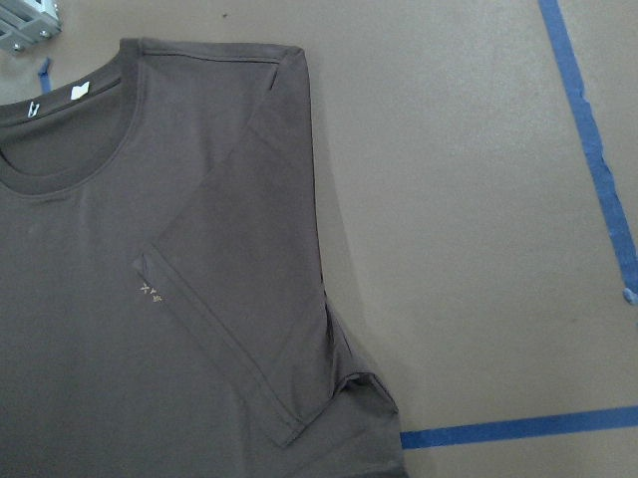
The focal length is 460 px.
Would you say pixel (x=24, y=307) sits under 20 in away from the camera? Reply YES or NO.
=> YES
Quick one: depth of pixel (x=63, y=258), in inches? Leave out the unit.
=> 14.7
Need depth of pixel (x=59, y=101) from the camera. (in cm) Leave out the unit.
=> 39.9
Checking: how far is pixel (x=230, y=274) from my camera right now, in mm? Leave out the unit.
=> 322
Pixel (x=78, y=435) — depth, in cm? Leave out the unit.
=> 34.4
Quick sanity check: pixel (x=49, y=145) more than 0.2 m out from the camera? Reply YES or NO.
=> YES
